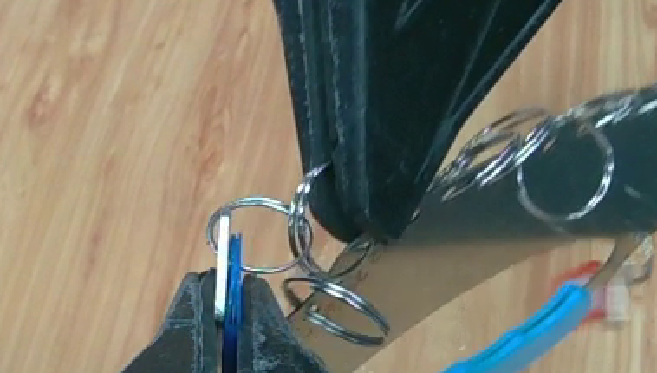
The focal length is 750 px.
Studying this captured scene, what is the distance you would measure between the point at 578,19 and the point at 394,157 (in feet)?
1.355

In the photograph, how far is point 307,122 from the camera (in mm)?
138

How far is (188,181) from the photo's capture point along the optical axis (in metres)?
0.552

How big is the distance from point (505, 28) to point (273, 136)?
0.398m

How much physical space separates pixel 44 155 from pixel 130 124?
0.086 meters

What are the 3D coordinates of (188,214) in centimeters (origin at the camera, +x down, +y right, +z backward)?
(2.0, -10.3, -54.0)

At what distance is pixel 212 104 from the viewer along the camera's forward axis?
0.577 metres

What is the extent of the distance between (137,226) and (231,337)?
457 mm

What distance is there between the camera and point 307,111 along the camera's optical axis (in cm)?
13.8

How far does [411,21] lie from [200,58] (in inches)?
19.22

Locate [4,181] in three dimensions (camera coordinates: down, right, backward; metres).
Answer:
(-0.005, -0.280, -0.617)

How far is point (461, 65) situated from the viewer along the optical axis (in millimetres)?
148

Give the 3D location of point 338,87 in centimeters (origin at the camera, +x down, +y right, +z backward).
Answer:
(-1.7, 0.1, -13.1)

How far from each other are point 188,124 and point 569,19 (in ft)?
0.914

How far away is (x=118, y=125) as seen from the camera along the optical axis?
1.973 feet

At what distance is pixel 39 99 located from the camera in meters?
0.646

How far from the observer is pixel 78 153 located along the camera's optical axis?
0.601 metres

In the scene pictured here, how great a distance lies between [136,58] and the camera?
0.628 meters
